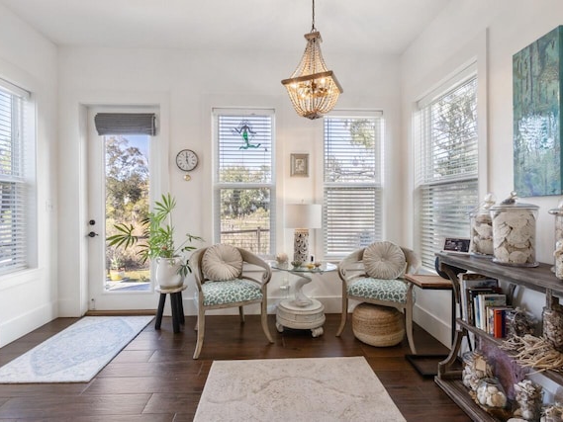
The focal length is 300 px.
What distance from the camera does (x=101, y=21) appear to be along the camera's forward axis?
2.86m

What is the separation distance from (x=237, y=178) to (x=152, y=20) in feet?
5.66

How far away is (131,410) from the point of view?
1.83 m

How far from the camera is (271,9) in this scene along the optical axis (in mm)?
2676

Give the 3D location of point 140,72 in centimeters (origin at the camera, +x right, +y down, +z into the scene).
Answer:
(-159, -155, 336)

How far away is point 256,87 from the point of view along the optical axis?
3.44m

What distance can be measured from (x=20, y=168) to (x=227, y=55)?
95.8 inches

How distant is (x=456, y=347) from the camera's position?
6.90ft

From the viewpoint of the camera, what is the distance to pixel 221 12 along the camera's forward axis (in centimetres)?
272

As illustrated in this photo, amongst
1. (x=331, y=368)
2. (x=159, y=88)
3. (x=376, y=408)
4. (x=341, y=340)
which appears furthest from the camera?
(x=159, y=88)

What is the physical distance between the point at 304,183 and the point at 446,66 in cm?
173

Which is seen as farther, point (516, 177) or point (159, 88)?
point (159, 88)

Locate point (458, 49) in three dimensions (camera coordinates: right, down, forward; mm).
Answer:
(1488, -1355, 2537)

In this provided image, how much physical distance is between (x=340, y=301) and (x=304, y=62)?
2.54m

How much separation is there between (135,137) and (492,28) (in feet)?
11.5

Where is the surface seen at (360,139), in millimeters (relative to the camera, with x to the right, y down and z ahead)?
(941, -847, 3587)

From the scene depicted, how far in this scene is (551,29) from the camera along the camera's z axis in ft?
5.56

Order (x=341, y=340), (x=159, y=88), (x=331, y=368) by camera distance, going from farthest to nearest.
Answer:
(x=159, y=88) > (x=341, y=340) > (x=331, y=368)

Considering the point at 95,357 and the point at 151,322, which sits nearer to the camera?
the point at 95,357

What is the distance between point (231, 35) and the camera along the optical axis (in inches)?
122

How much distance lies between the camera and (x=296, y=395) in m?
1.95

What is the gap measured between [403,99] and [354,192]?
120 cm

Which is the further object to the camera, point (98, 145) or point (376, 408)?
point (98, 145)
